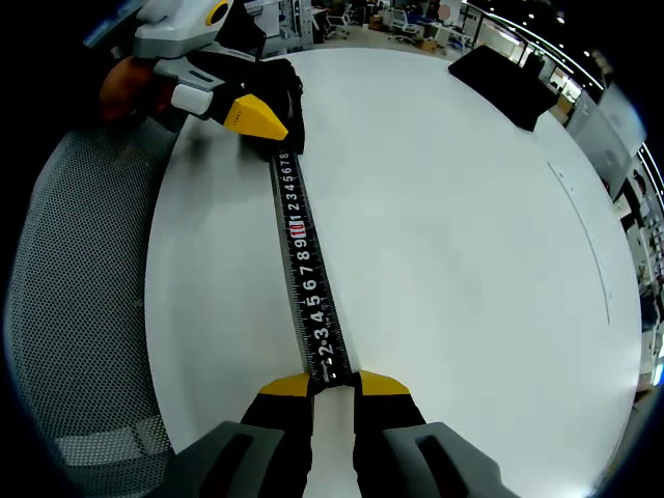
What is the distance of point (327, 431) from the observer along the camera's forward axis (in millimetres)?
113

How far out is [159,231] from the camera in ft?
0.52

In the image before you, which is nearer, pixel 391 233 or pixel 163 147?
pixel 391 233

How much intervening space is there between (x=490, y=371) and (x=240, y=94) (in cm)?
28.9

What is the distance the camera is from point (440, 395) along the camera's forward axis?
0.392ft

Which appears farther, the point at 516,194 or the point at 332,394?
the point at 516,194

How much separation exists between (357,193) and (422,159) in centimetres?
8.1

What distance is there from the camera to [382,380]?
94mm

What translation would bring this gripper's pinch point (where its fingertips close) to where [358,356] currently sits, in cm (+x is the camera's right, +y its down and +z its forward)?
(1.1, -0.3, 0.4)

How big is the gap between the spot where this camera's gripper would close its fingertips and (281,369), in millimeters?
38

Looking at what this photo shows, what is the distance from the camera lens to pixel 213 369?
12.4 cm

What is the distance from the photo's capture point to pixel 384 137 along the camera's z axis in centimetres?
18.8

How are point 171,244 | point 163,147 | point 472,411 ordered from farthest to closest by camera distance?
point 163,147 > point 171,244 > point 472,411

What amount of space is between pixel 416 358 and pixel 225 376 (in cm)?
12.9

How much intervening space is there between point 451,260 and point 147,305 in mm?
251

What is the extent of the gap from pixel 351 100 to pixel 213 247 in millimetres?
224

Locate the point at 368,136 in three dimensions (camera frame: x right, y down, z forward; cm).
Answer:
(3.4, -12.4, 18.8)

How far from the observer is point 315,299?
0.12 meters

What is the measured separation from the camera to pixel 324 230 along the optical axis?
0.15 metres

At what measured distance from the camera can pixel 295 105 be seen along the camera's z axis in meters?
0.15

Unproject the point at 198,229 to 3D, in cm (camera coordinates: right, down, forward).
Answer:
(-11.2, -2.8, 15.6)

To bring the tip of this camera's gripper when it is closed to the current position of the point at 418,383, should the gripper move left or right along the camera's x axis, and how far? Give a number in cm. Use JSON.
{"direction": "right", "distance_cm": 5.2}

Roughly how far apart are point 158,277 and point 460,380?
0.824 feet

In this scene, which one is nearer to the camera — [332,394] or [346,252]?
[332,394]

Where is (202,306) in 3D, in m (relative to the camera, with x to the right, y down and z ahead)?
(-0.095, 0.031, 0.137)

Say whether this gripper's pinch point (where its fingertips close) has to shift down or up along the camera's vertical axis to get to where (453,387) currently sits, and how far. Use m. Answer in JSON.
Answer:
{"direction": "down", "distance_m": 0.026}

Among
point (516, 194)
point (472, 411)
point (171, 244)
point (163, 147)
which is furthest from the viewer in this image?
point (163, 147)
